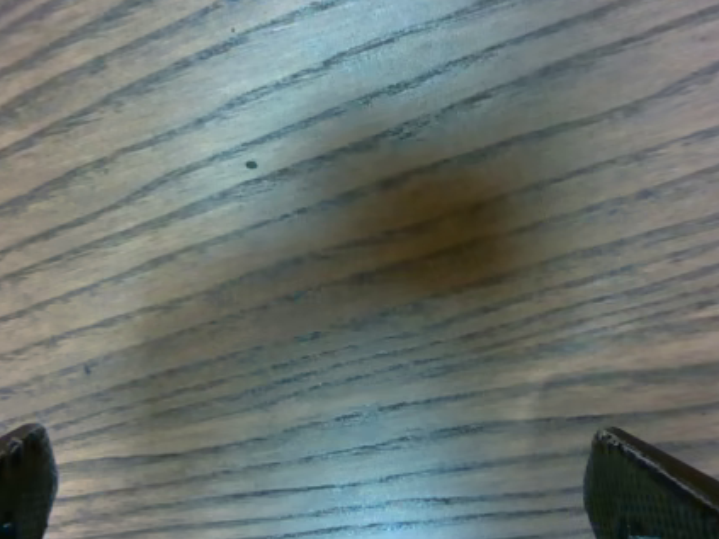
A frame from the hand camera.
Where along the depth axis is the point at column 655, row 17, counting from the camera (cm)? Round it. ~11 cm
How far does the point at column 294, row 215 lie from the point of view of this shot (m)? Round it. ~0.12 m
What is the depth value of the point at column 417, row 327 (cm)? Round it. ~13 cm
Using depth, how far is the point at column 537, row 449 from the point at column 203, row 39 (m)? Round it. ~0.12 m
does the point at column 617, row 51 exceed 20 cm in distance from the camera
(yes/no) no
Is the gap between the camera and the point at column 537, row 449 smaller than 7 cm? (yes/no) no
